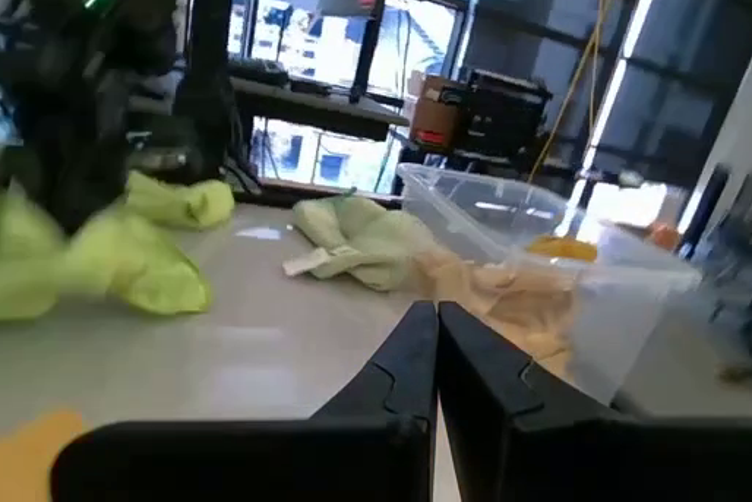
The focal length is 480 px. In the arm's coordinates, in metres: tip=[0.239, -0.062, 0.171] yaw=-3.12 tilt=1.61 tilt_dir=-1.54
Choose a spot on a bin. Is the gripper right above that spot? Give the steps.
Bin: at (621, 315)
Going straight down, the gripper lands: below the image
Gap right in the image ~ 0.194 m
Gap up in the image ~ 0.242 m
Image right, in the arm's axes = (cos(yaw), sin(yaw)) = (cos(-3.12), sin(-3.12)) = (-1.000, -0.022)
Image up, in the arm's axes = (-sin(yaw), cos(yaw)) = (0.022, -1.000)
Move = gap right * image right + gap up * image up = 0.194 * (-1.000, -0.022) + 0.242 * (0.022, -1.000) = (-0.189, -0.246) m
Target = tip + move = (0.239, -0.062) + (-0.189, -0.246) = (0.050, -0.308) m
Distance to move = sqrt((-0.189)**2 + (-0.246)**2) = 0.310 m
Lined up (within 0.02 m)? 0.310 >= 0.02, so no
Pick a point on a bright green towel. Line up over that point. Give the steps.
Bright green towel: at (65, 267)
Going straight down, the gripper lands: below the image
Gap right in the image ~ -0.210 m
Gap up in the image ~ 0.200 m
Image right, in the arm's axes = (cos(yaw), sin(yaw)) = (cos(-3.12), sin(-3.12)) = (-1.000, -0.022)
Image up, in the arm's axes = (-sin(yaw), cos(yaw)) = (0.022, -1.000)
Move = gap right * image right + gap up * image up = -0.210 * (-1.000, -0.022) + 0.200 * (0.022, -1.000) = (0.214, -0.195) m
Target = tip + move = (0.239, -0.062) + (0.214, -0.195) = (0.453, -0.257) m
Distance to move = sqrt(0.214**2 + (-0.195)**2) = 0.290 m
Lined up already (within 0.02 m)? 0.290 >= 0.02, so no
